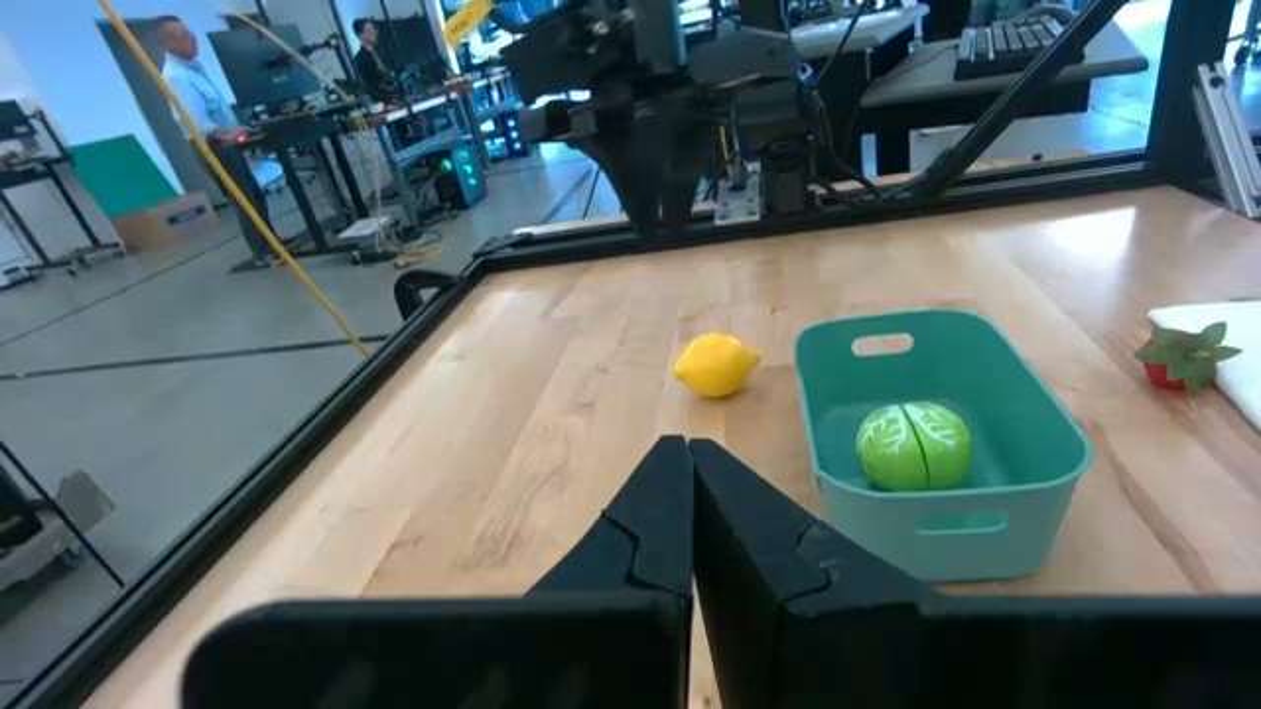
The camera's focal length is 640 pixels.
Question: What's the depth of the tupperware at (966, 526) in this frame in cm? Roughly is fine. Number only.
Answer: 26

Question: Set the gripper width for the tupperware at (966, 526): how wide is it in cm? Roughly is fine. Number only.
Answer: 13

